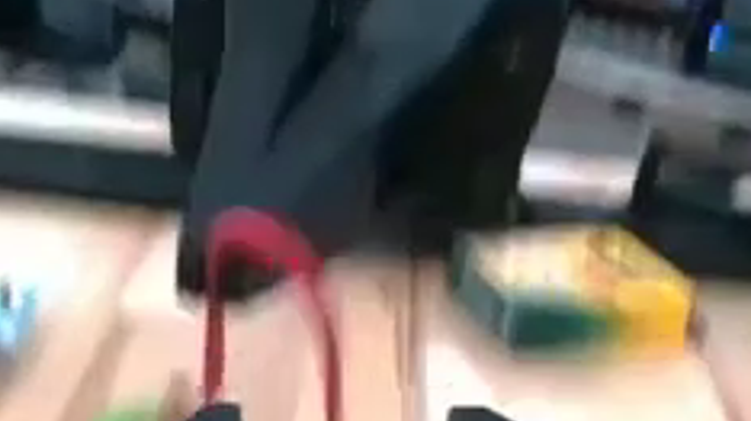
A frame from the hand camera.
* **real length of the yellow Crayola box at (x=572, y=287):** 0.11 metres.
